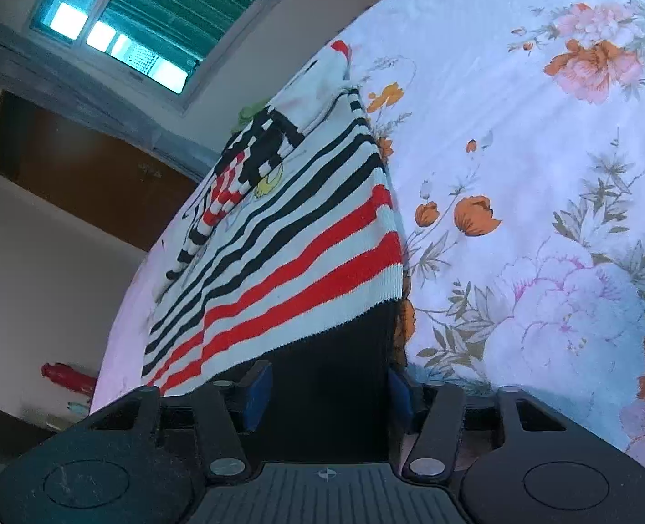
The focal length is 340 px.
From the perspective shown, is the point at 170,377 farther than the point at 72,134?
No

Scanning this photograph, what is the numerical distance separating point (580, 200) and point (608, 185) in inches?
0.59

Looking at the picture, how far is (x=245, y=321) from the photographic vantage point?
25.9 cm

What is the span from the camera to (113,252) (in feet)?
7.725

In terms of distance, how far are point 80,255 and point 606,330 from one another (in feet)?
9.273

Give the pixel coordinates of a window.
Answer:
(146, 22)

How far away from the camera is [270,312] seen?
0.784 ft

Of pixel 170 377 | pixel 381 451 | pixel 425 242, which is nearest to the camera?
pixel 381 451

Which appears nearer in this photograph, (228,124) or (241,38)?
(241,38)

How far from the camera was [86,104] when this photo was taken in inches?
59.35

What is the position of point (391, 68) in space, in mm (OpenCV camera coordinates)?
(64, -186, 284)

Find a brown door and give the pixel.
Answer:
(78, 173)

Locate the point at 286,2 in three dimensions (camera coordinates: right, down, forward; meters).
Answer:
(-0.210, -1.450, 1.489)

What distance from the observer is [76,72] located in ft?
4.682

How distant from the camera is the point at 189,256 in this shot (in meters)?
0.480

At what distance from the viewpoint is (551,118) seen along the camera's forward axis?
134 mm

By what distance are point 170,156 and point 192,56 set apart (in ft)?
2.171

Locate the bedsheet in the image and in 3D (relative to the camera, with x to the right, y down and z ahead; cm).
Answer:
(556,200), at (9.8, -2.8, 11.8)

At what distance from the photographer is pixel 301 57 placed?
1722 millimetres

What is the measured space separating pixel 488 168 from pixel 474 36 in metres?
0.154
